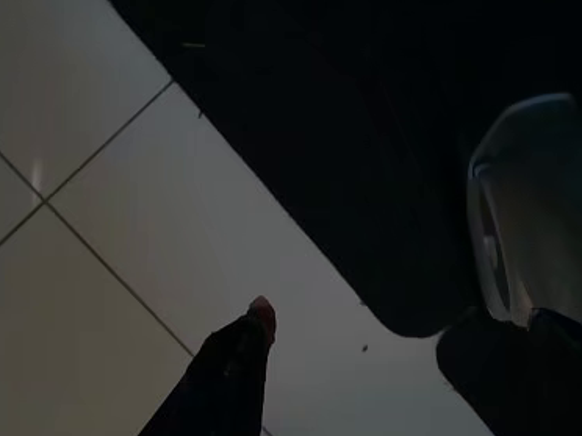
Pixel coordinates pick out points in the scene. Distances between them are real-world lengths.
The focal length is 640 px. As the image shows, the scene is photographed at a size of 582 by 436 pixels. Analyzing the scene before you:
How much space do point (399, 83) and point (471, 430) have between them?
1.128ft

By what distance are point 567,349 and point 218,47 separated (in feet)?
1.731

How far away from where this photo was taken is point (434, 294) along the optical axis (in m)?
0.579

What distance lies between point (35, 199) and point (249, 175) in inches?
8.68

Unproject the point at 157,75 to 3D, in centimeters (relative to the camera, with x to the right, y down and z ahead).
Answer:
(-11.8, -12.7, 59.8)

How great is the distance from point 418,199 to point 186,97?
0.227m

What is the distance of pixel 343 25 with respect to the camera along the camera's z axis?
1.821 feet

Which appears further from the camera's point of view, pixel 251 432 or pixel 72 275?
pixel 72 275

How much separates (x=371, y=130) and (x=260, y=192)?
0.383ft

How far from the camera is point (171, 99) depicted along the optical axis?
0.599m

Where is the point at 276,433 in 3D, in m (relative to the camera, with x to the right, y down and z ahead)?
(-0.015, 0.219, 0.642)

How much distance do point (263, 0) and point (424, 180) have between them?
0.208 metres

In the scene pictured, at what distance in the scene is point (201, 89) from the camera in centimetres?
58.9

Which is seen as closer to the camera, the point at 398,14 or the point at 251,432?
the point at 251,432

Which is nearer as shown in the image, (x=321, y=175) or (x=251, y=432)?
(x=251, y=432)

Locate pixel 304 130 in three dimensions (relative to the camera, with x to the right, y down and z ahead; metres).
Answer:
(0.013, -0.078, 0.575)

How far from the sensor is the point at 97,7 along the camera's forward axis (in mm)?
601

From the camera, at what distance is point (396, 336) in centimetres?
59.6

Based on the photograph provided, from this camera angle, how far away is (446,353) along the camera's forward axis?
1.947 ft

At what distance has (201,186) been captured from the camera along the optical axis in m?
0.609

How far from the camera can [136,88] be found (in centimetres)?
60.7
